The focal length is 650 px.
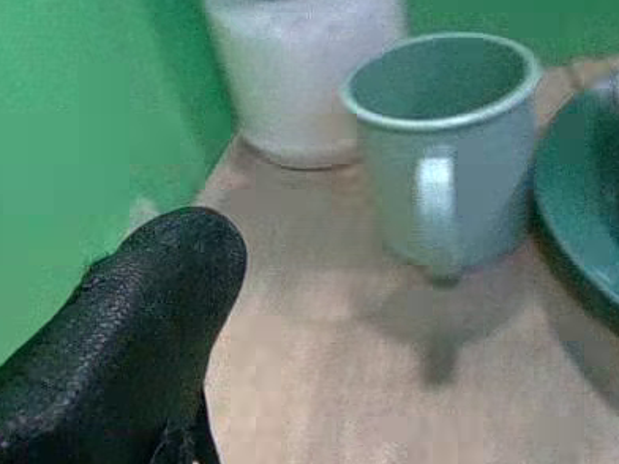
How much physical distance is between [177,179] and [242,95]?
56 mm

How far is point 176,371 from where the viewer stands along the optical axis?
0.265ft

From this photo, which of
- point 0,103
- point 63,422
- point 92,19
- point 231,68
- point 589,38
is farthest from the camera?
point 589,38

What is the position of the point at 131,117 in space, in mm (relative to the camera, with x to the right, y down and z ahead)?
(-83, -55, 314)

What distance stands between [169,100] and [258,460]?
7.50 inches

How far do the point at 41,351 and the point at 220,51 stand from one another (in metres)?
0.29

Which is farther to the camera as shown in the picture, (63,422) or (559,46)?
(559,46)

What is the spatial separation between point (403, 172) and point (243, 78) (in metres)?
0.13

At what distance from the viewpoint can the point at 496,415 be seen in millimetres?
223

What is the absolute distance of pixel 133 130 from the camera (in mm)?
315

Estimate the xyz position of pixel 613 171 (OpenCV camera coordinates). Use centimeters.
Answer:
(13.2, -2.6, 26.7)

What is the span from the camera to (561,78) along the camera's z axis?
1.273 ft

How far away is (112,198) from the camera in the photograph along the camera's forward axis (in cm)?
30.1

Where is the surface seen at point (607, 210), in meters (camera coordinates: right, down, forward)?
(0.120, -0.008, 0.248)

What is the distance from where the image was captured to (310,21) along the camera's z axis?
0.31 meters

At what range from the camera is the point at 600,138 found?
11.02 inches

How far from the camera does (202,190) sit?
1.197 ft

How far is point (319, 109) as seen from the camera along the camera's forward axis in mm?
334

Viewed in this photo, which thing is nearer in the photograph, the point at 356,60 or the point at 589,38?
the point at 356,60

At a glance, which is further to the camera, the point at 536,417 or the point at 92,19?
the point at 92,19

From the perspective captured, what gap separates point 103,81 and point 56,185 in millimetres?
56

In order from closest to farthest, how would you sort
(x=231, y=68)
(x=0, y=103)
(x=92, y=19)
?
(x=0, y=103) → (x=92, y=19) → (x=231, y=68)
